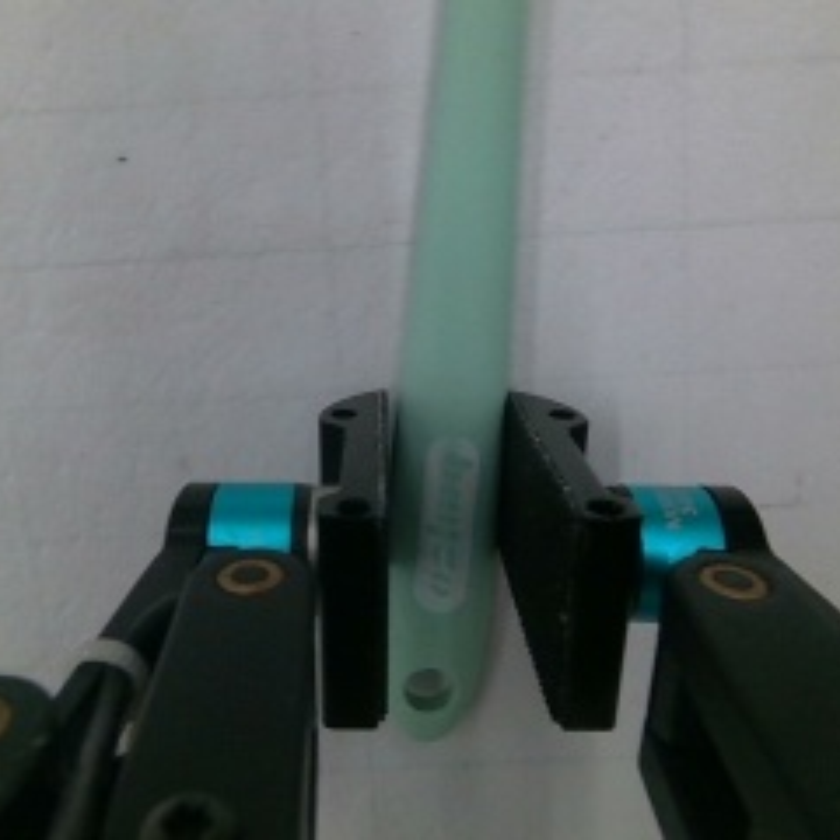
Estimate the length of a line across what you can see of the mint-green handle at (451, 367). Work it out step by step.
True span ≈ 1.3 cm
Edges: (401, 364), (506, 371)
Apparent span = √((506 − 401)² + (371 − 364)²) = 105 px
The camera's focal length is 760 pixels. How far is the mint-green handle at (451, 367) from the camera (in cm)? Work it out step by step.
Distance = focal length × true span ÷ apparent span = 760 × 1.3 ÷ 105 = 9.4 cm
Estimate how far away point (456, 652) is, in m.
0.10
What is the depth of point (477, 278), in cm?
9.7
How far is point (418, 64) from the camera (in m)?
0.10
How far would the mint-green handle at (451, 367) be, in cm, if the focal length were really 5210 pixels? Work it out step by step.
Distance = focal length × true span ÷ apparent span = 5210 × 1.3 ÷ 105 = 64.5 cm
